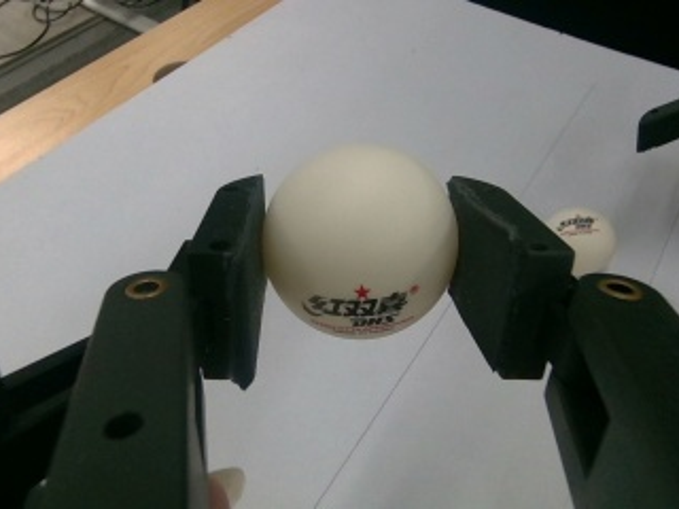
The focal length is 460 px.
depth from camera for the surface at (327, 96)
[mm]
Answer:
383
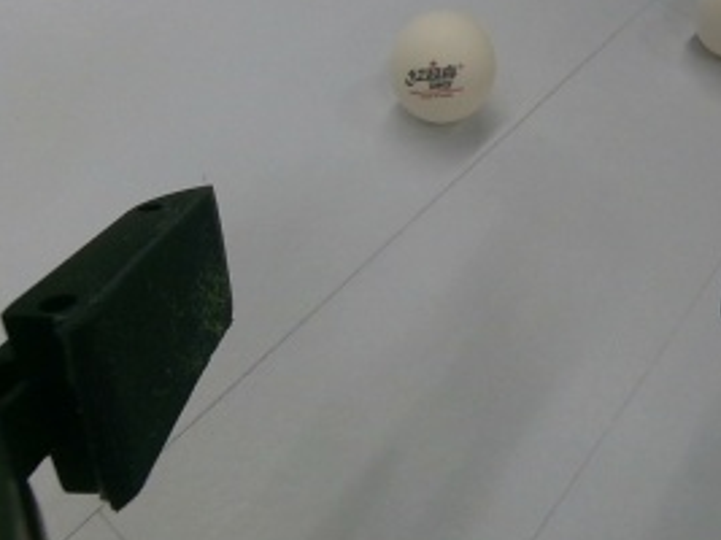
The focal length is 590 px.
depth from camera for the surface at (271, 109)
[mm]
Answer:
234
